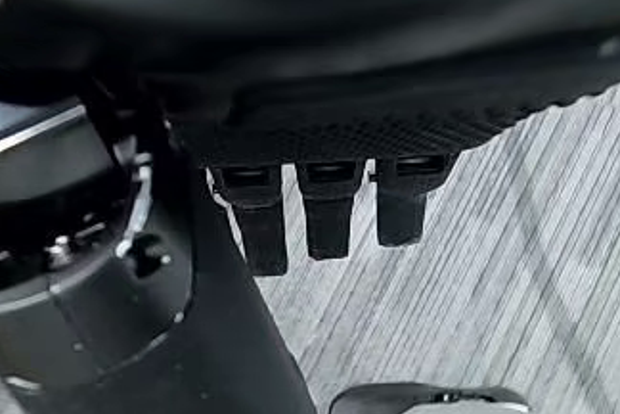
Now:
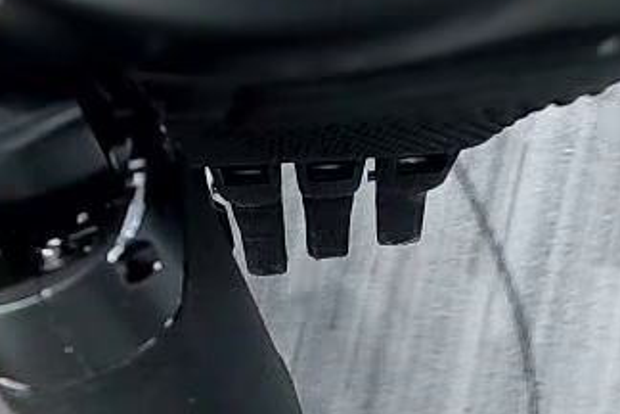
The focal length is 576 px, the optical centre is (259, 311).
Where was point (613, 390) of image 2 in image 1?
[452, 329]
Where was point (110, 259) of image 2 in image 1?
moved
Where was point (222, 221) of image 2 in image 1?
on the gripper
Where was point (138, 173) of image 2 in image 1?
on the gripper
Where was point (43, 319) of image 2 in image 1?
on the gripper
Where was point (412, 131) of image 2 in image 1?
on the gripper
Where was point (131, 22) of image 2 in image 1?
on the gripper
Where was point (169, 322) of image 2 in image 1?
on the gripper
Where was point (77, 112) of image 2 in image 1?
on the gripper
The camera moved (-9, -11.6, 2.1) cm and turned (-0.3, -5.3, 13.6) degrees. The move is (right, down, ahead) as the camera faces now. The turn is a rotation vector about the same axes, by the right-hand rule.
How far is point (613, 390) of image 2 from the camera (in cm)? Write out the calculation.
Same point in image 1: (452, 329)
Lens distortion: small
Corrected for the turn = (452, 329) rotated by (0.3, 5.3, -13.6) degrees = (511, 273)
Shift in y = 273 - 390 = -117 px
Pixels from centre = 273 - 311 = -38 px
Depth = (focal length * move down - pixels from centre * move ahead) / shift = (576 * (-11.6) - (-38) * 2.1) / (-117) = (-6681.6 - (-79.8)) / (-117) = -6601.8 / (-117) = 56.4 cm
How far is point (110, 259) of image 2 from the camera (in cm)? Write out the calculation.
Same point in image 1: it moved, so can't triangulate
Depth: about 6.6 cm
